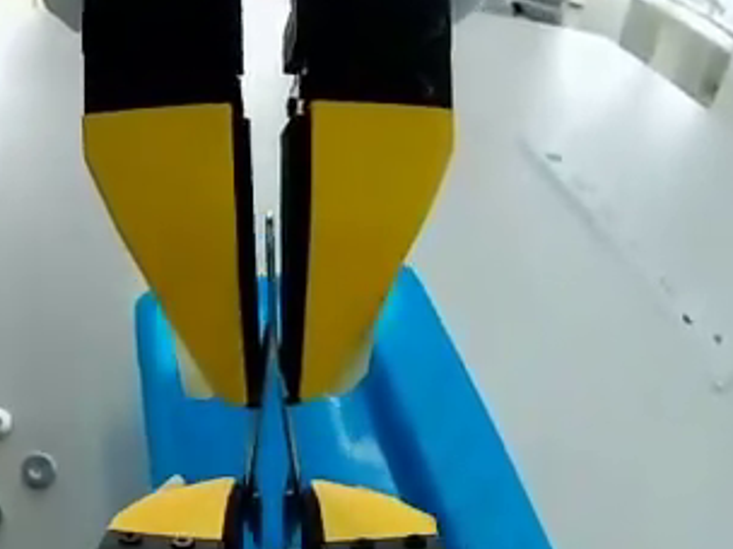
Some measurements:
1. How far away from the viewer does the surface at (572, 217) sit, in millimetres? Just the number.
388
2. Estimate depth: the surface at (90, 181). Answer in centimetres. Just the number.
30.9
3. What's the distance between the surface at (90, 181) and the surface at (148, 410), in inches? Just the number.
8.6
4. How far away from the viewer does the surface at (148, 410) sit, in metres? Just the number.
0.159
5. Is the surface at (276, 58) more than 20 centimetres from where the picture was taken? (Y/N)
Y
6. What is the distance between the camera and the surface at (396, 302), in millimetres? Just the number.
235
